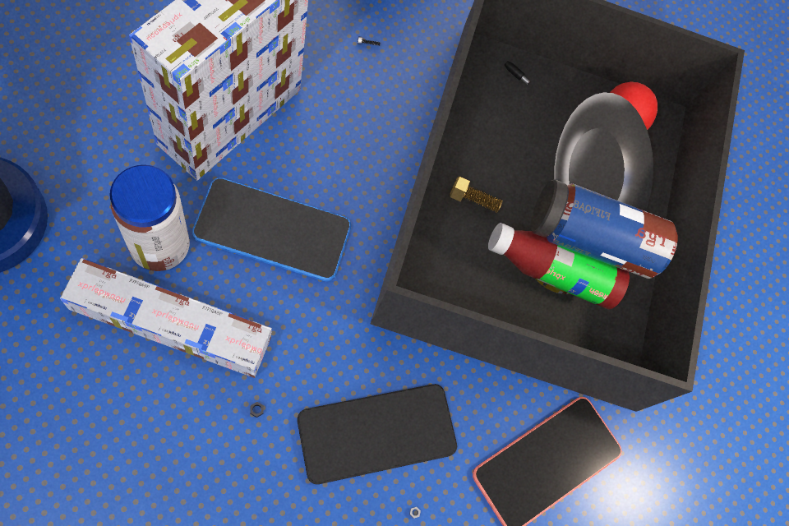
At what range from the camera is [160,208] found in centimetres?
71.1

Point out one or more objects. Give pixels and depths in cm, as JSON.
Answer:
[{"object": "plate", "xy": [606, 150], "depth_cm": 88.0}, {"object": "box", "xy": [217, 72], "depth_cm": 72.6}]

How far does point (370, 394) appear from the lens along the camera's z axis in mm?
822

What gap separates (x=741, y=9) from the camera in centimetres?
107.0

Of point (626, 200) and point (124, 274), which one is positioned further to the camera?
point (626, 200)

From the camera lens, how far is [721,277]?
36.64 inches

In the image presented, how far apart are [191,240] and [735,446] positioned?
2.039 feet

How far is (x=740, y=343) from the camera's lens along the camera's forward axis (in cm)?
90.7

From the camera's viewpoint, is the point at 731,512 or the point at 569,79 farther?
the point at 569,79

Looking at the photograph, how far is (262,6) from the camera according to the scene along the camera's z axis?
71.6 centimetres

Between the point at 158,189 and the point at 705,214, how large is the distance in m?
0.546

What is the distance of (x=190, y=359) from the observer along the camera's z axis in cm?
80.4

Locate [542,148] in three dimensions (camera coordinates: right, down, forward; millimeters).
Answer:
(174, -135, 947)

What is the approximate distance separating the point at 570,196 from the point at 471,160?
186mm

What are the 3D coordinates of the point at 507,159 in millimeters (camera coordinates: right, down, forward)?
(131, -120, 934)

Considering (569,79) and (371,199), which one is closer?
(371,199)

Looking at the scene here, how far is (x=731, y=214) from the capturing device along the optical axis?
37.84 inches

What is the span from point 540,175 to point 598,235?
0.609ft
